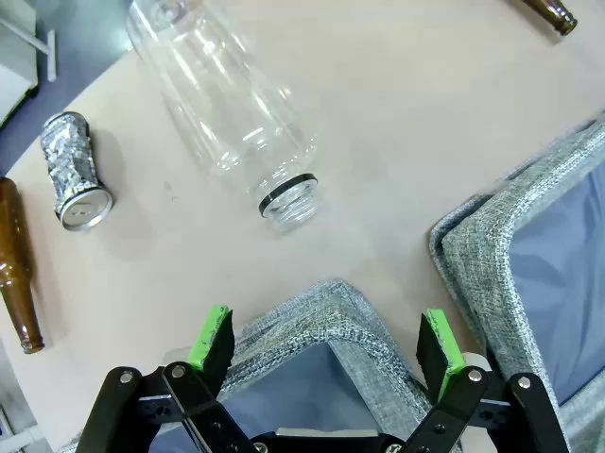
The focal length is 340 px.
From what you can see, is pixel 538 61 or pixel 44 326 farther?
pixel 44 326

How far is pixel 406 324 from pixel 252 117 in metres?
0.20

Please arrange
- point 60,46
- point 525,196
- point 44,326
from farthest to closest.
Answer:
point 60,46, point 44,326, point 525,196

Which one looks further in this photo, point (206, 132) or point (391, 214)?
point (206, 132)

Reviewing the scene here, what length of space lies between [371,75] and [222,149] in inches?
5.31

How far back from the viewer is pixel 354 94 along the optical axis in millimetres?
254

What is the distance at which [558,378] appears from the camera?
0.647 ft

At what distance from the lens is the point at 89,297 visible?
276 mm

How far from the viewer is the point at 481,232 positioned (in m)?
0.15

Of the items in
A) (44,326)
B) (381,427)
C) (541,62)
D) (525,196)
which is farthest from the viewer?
(44,326)

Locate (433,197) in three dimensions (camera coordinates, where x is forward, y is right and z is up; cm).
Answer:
(23.7, 9.6, 2.5)

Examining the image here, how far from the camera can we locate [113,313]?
0.27 m

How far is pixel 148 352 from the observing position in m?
0.26

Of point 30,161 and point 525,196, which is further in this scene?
point 30,161

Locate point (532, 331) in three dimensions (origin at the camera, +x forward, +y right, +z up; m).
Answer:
(0.206, 0.170, -0.074)

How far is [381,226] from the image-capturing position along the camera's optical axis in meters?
0.24

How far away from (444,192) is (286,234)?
0.396 ft

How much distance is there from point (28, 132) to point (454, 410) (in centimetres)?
164.9

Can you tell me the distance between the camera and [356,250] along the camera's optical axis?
243 mm

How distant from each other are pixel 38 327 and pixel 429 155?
0.39 m

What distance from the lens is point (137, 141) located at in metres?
0.28

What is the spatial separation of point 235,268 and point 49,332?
233mm

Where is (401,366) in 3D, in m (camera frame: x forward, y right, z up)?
(0.126, 0.039, -0.054)
